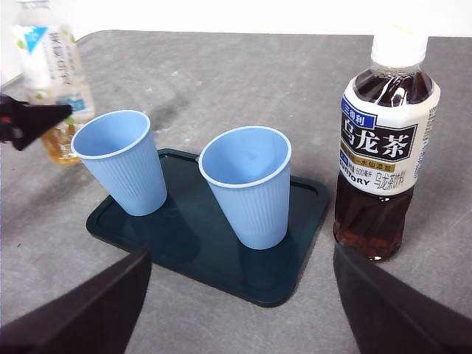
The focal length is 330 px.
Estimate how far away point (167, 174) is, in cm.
45.6
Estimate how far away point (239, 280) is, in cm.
32.5
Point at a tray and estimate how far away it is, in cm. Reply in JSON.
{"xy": [190, 239], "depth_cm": 37.0}
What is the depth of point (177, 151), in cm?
48.6
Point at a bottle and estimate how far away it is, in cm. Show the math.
Pixel: (389, 103)
Edge pixels: (341, 132), (423, 153)
Size in pixels = sqrt((423 - 341)^2 + (153 - 132)^2) = 85 px
Physical size: about 5.7 cm
Distance from the camera = focal length * physical size / size in pixels = 330 * 5.7 / 85 = 22.1 cm
